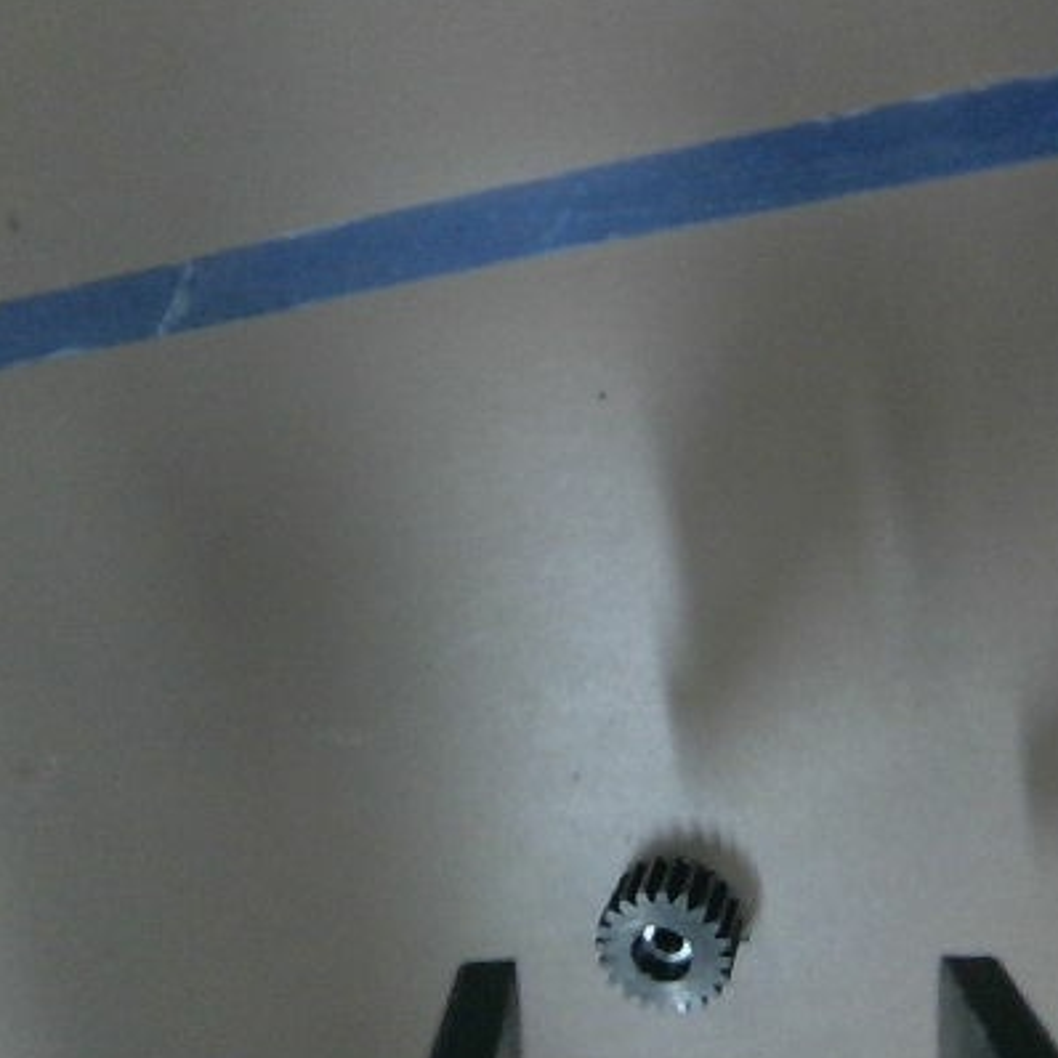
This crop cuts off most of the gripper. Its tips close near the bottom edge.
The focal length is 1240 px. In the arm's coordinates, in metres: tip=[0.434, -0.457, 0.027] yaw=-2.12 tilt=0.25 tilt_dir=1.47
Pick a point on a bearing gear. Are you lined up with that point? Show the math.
Bearing gear: at (676, 947)
Going straight down, the gripper lands at: (762, 898)
Gap right in the image ~ -0.013 m
Gap up in the image ~ -0.007 m
Image right, in the arm's axes = (cos(yaw), sin(yaw)) = (cos(-2.12), sin(-2.12)) = (-0.522, -0.853)
Image up, in the arm's axes = (-sin(yaw), cos(yaw)) = (0.853, -0.522)
Move = gap right * image right + gap up * image up = -0.013 * (-0.522, -0.853) + (-0.007) * (0.853, -0.522) = (0.001, 0.015) m
Target = tip + move = (0.434, -0.457) + (0.001, 0.015) = (0.435, -0.442) m
Distance to move = sqrt(0.001**2 + 0.015**2) = 0.015 m
Lined up (within 0.02 m)? 0.015 < 0.02, so yes
